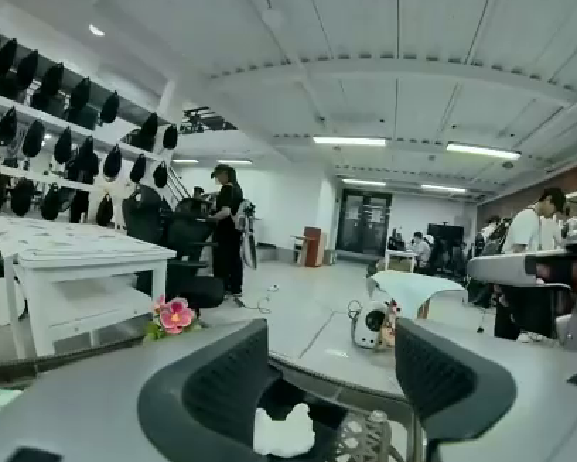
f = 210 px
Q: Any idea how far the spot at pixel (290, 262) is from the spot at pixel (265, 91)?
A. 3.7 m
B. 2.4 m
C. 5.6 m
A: A
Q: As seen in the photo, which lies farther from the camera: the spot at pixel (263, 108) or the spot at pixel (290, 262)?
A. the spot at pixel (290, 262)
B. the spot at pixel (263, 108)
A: A
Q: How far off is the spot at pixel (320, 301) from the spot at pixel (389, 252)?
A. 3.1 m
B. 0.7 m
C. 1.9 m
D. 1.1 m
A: C
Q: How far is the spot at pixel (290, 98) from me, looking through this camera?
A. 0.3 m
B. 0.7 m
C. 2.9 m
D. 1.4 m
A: C
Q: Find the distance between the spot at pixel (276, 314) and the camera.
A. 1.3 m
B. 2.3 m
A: B
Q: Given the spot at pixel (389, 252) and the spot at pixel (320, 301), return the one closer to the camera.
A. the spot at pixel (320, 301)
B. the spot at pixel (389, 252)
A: A
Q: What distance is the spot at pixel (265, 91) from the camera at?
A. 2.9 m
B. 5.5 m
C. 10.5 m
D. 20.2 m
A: A
